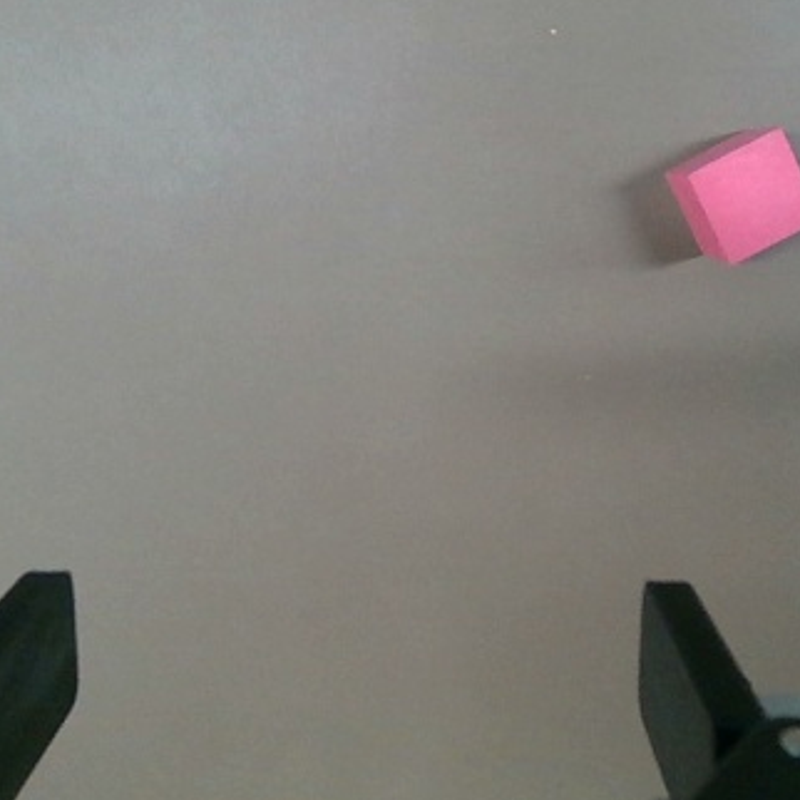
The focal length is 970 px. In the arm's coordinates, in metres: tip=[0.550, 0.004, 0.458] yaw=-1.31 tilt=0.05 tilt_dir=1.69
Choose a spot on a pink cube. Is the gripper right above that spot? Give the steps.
Pink cube: pixel (746, 197)
Where the gripper would land: (438, 309)
Error right in the image ≈ 0.180 m
Error up in the image ≈ 0.069 m
Image right, in the arm's axes = (cos(yaw), sin(yaw)) = (cos(-1.31), sin(-1.31)) = (0.258, -0.966)
Image up, in the arm's axes = (-sin(yaw), cos(yaw)) = (0.966, 0.258)
Move = error right × image right + error up × image up = 0.180 × (0.258, -0.966) + 0.069 × (0.966, 0.258) = (0.113, -0.156) m
New position = tip + move = (0.550, 0.004) + (0.113, -0.156) = (0.663, -0.152) m
Distance to move = √(0.113² + (-0.156)²) = 0.193 m
Lined up (within 0.02 m)? 0.193 ≥ 0.02, so no
